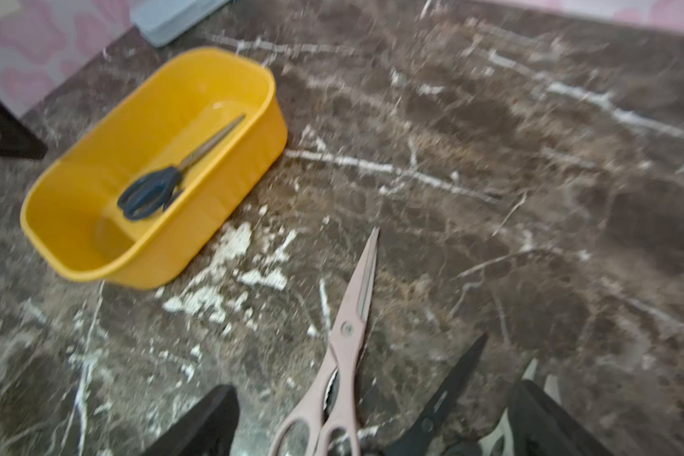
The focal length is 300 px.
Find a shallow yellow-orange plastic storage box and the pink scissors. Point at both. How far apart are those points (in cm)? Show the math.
Shallow yellow-orange plastic storage box: at (210, 85), depth ≈ 37.3 cm
Pink scissors: at (350, 326), depth ≈ 24.0 cm
Difference across the image ≈ 30.3 cm
Depth difference = 37.3 - 24.0 = 13.3 cm
Total distance = sqrt(difference across the image^2 + depth difference^2) = sqrt(30.3^2 + 13.3^2) = 33.1 cm
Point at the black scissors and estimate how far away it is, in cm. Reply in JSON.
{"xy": [403, 455], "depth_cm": 20.3}
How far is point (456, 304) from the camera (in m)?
0.242
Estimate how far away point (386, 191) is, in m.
0.298
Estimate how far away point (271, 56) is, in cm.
42.6
